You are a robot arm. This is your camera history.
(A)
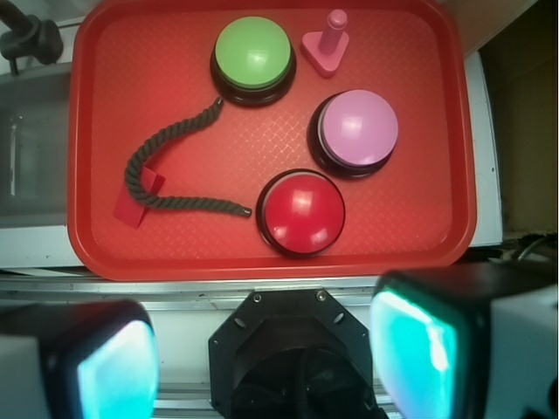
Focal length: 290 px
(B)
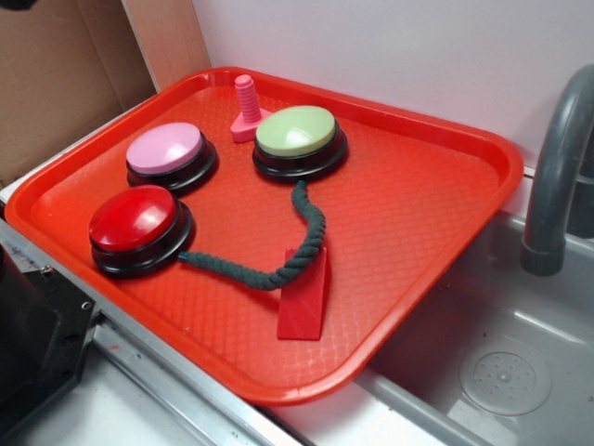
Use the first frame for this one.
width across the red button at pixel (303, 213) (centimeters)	8.0
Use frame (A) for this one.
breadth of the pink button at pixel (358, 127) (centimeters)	7.2
